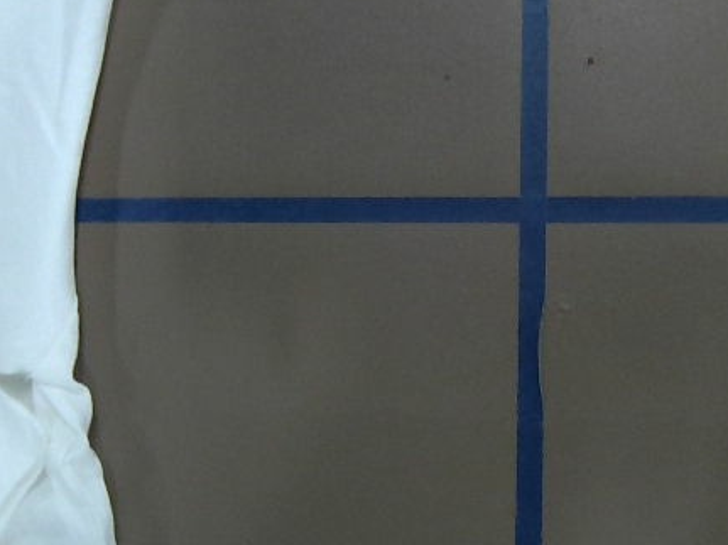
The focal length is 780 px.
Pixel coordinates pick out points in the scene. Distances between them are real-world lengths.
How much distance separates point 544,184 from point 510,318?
0.170 feet

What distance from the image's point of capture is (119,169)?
1.047 ft

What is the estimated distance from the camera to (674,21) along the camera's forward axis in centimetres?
28.5

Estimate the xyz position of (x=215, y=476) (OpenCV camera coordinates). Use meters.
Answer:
(-0.057, 0.078, 0.304)

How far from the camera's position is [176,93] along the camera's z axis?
0.32 m

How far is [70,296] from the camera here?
0.31 m

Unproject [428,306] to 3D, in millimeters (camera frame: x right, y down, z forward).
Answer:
(24, 13, 295)

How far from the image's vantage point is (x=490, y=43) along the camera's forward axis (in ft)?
0.97

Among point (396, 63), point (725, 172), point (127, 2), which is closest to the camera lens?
point (725, 172)

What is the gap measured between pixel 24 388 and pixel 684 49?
0.28 metres

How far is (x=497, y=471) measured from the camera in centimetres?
28.6

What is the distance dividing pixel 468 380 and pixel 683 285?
3.41 inches

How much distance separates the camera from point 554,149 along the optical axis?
290 millimetres

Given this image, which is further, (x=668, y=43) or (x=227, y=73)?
(x=227, y=73)

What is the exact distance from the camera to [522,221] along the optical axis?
291mm

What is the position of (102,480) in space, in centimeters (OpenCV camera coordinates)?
(-9.9, 7.9, 30.6)

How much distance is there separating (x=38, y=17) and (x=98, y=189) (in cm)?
7.2

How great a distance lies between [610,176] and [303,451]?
156 mm

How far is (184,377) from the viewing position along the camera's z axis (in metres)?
0.31

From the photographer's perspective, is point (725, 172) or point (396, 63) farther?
point (396, 63)

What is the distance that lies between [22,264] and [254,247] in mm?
89

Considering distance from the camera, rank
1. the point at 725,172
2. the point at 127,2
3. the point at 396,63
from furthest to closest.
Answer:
the point at 127,2 > the point at 396,63 > the point at 725,172
